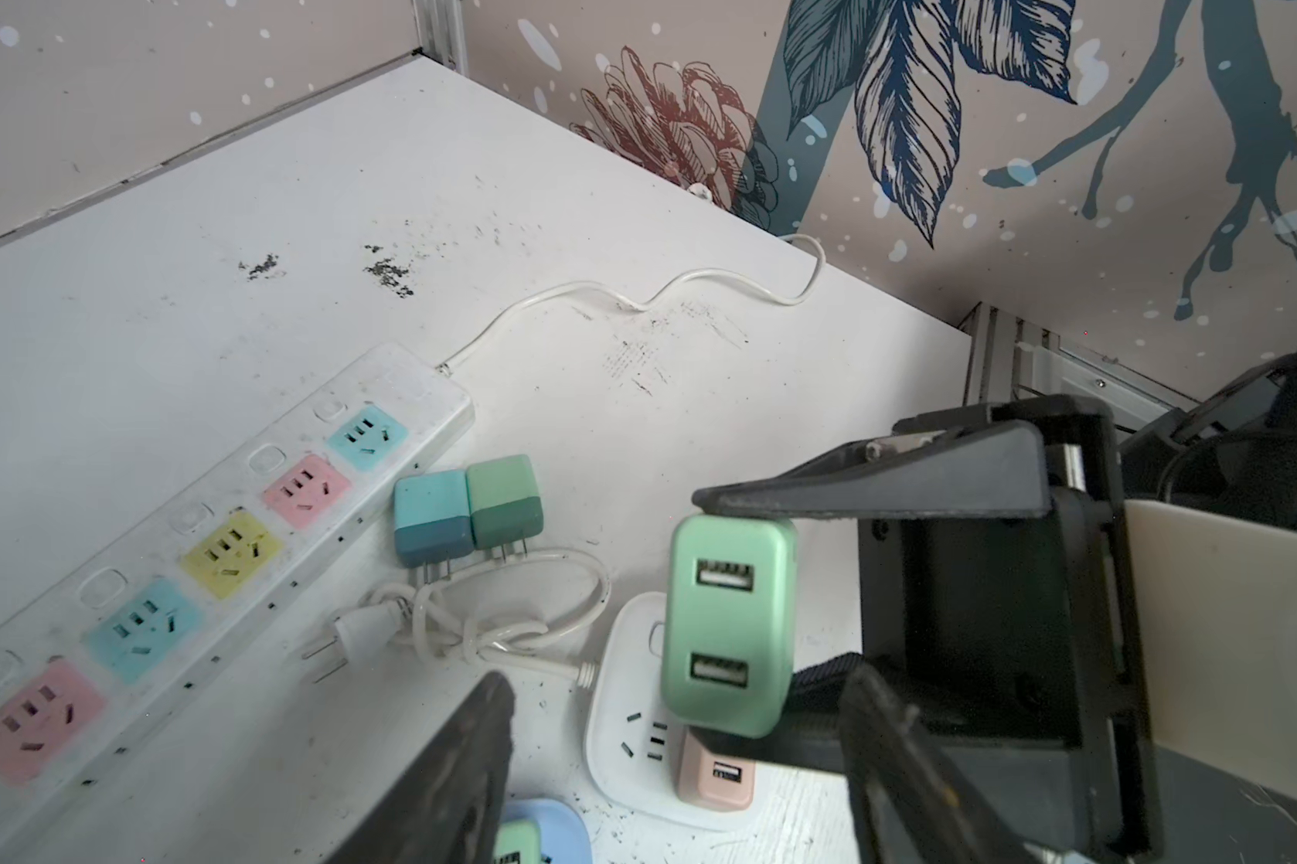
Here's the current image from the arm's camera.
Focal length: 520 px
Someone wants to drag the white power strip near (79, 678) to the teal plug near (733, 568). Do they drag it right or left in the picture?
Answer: right
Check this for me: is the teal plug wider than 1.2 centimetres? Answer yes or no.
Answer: yes
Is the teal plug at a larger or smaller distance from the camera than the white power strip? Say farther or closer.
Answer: closer
